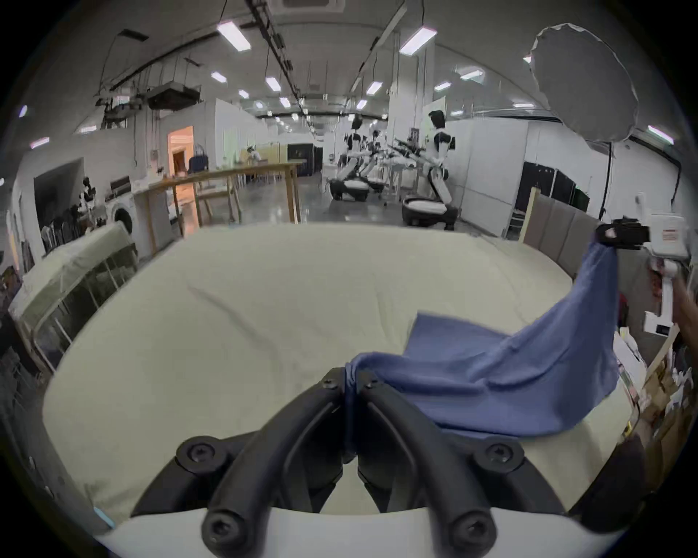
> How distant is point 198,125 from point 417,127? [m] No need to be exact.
About 6.44m, straight-line.
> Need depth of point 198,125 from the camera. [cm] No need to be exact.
That's 395cm.
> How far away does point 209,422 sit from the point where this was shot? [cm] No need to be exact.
Point 209,422 sits about 21cm away.
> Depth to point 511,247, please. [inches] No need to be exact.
Maybe 36in.
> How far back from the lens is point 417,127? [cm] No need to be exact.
Roughly 439cm.
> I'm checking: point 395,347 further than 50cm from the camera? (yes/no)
no
